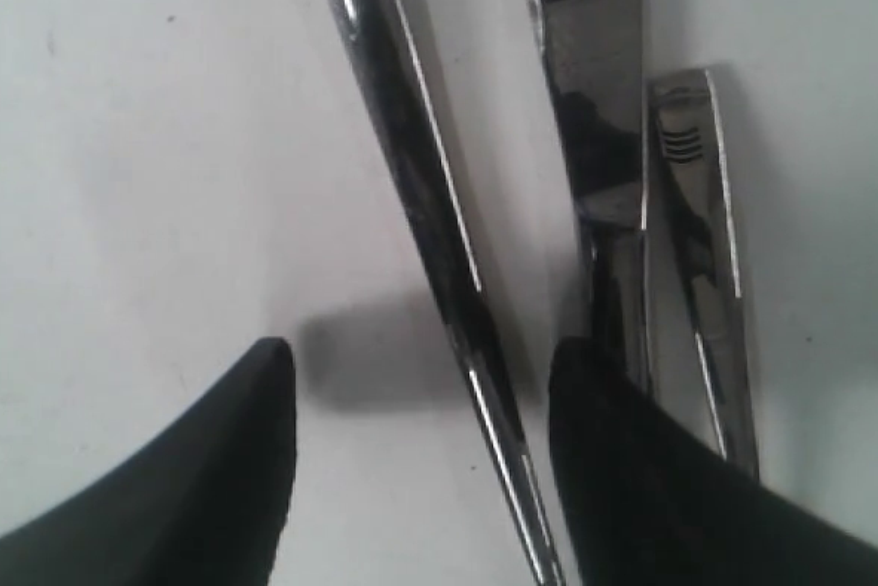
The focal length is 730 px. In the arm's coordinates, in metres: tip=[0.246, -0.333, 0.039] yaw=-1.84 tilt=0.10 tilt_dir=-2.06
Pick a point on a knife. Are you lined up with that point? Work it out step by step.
Knife: pixel (596, 37)
Going straight down, the gripper lands at: (421, 368)
Error right in the picture ≈ 0.024 m
Error up in the picture ≈ 0.056 m
Picture right, in the arm's axes = (cos(yaw), sin(yaw)) = (cos(-1.84), sin(-1.84)) = (-0.266, -0.964)
Picture up, in the arm's axes = (-sin(yaw), cos(yaw)) = (0.964, -0.266)
Move = error right · picture right + error up · picture up = 0.024 · (-0.266, -0.964) + 0.056 · (0.964, -0.266) = (0.048, -0.038) m
Target = tip + move = (0.246, -0.333) + (0.048, -0.038) = (0.294, -0.371) m
Distance to move = √(0.048² + (-0.038)²) = 0.061 m
Lined up (within 0.02 m)? 0.061 ≥ 0.02, so no
